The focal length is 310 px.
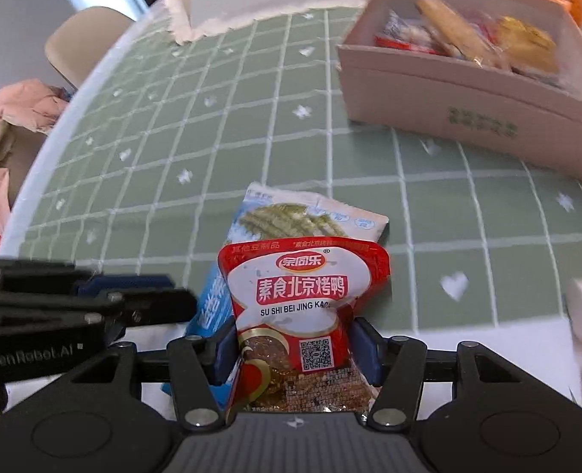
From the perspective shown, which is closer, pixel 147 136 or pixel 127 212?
pixel 127 212

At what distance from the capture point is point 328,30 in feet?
1.013

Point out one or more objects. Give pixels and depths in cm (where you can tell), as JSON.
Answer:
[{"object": "pink box", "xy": [476, 84], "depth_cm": 15.2}, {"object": "blue seaweed snack packet", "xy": [292, 215], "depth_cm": 17.5}, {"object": "pink garment", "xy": [1, 148]}]

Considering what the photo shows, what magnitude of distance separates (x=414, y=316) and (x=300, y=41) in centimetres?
30.7

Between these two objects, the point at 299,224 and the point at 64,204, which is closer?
the point at 299,224

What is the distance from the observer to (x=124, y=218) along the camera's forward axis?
0.257 metres

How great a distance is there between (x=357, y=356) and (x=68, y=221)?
32.6cm

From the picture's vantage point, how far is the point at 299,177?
0.222m

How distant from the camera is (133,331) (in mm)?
203

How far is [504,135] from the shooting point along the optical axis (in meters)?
0.171

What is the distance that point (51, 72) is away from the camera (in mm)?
803

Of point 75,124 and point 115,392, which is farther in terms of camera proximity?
point 75,124

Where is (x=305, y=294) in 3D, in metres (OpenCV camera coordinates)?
(0.006, 0.023, 0.125)

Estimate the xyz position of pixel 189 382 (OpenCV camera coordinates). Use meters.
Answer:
(-0.024, 0.034, 0.067)

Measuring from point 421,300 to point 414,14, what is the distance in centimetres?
31.6

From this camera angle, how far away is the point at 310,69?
0.279 meters

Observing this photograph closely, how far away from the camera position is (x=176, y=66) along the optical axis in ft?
1.208

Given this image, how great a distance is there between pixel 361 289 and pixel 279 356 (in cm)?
4.7
